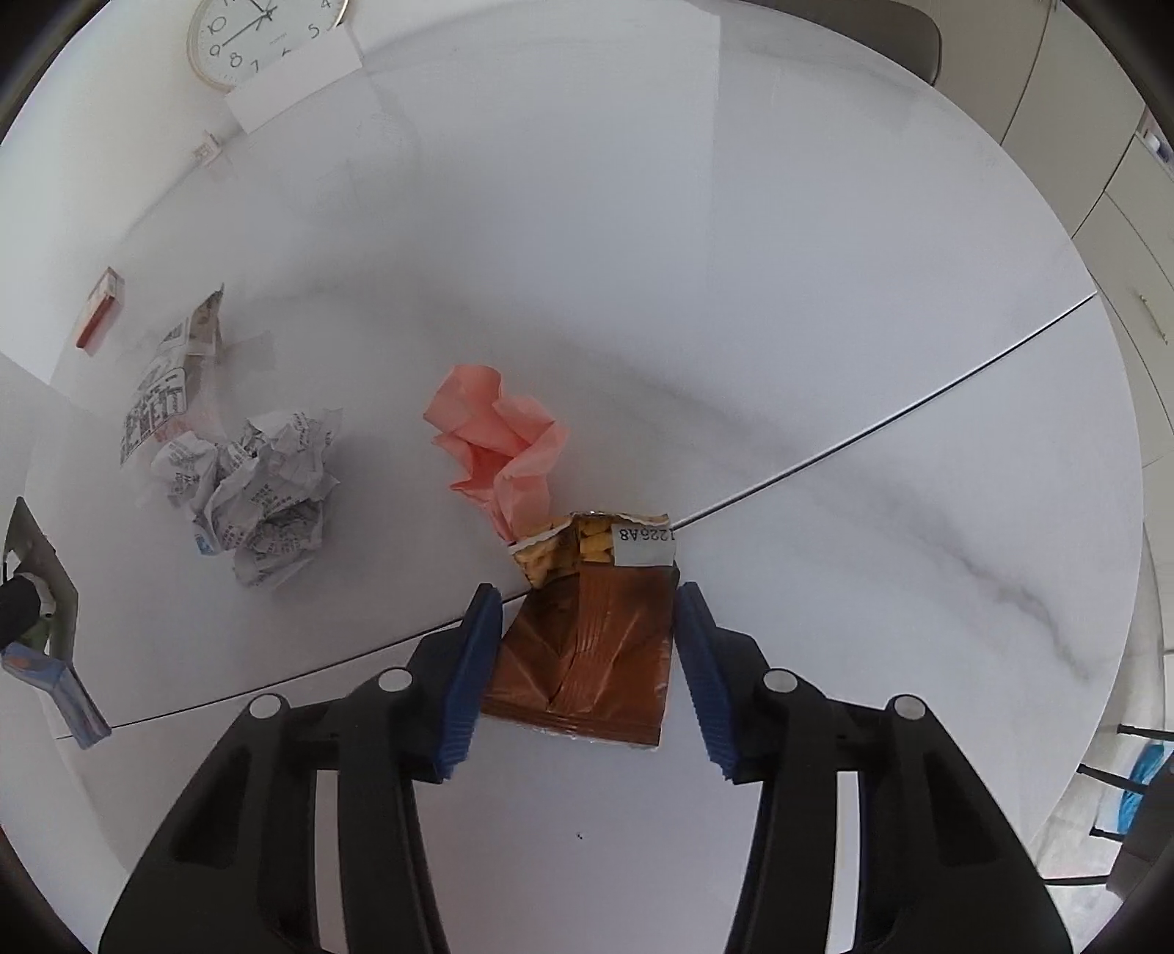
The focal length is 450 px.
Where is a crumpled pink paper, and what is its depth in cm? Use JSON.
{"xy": [500, 447], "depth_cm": 12.5}
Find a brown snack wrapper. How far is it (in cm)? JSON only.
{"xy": [587, 653], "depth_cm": 11.0}
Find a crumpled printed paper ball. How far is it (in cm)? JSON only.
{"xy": [257, 491], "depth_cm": 11.6}
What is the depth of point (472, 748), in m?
0.119
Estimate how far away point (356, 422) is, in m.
0.158
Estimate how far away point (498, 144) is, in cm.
20.8
